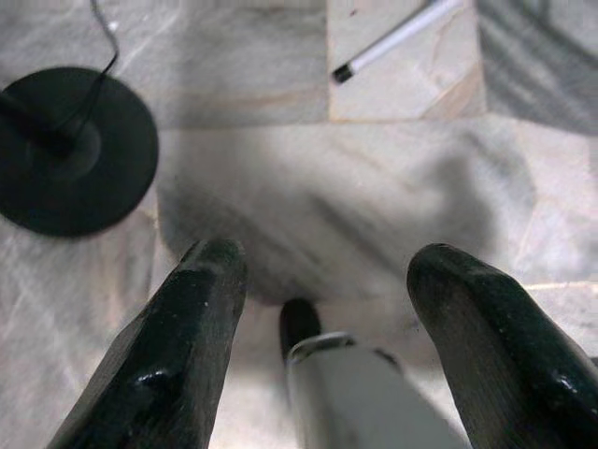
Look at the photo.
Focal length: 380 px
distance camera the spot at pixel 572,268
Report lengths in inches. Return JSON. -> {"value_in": 27}
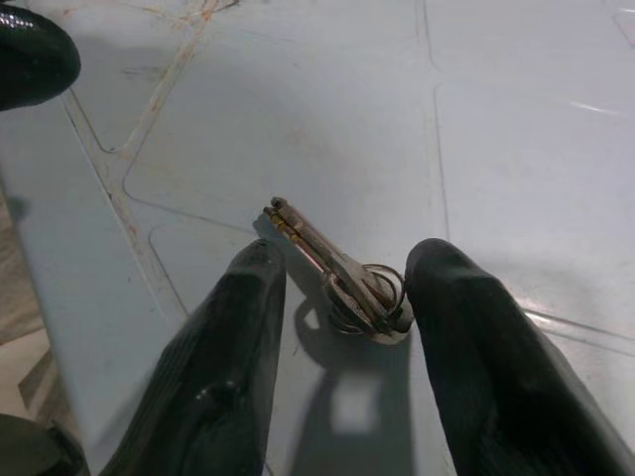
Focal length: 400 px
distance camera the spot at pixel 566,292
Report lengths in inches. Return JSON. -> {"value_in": 5}
